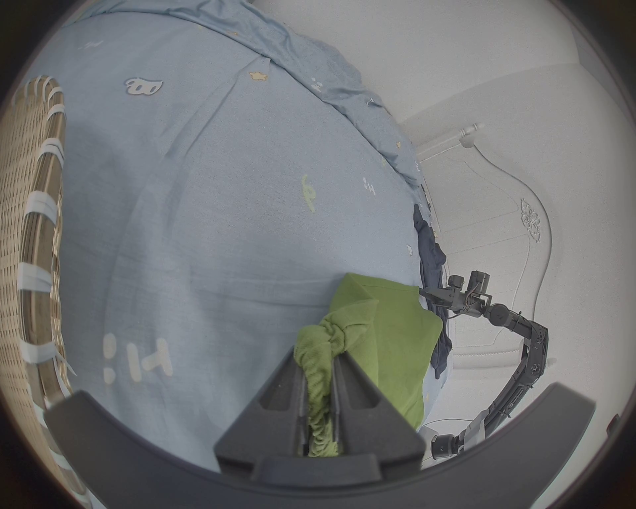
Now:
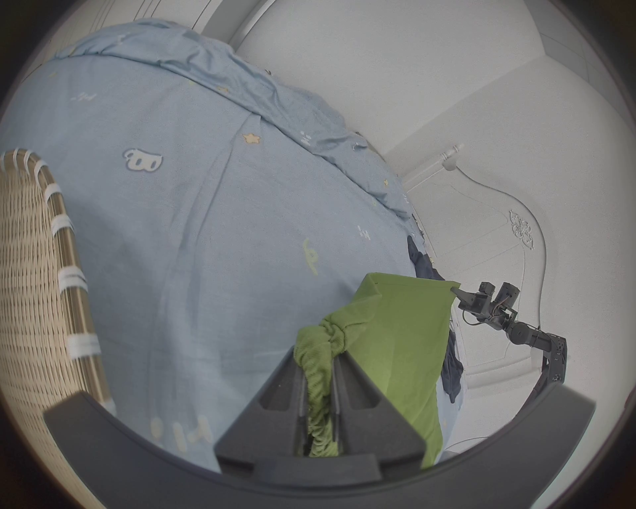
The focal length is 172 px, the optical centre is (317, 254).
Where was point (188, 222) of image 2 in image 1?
[180, 138]
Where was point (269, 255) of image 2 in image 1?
[262, 179]
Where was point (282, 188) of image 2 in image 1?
[284, 122]
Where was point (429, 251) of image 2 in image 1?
[434, 225]
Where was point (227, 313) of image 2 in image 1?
[206, 228]
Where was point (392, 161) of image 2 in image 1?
[408, 130]
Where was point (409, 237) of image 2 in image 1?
[416, 205]
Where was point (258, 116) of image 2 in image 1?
[268, 59]
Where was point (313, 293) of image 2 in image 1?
[306, 227]
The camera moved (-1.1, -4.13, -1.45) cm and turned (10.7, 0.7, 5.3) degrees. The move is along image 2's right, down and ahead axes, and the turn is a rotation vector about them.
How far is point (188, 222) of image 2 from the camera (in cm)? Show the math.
In image 1: (180, 138)
Lens distortion: too large to triangulate
Estimated depth: about 14.1 cm
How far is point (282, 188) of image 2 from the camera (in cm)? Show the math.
In image 1: (284, 122)
Lens distortion: too large to triangulate
Estimated depth: about 25.9 cm
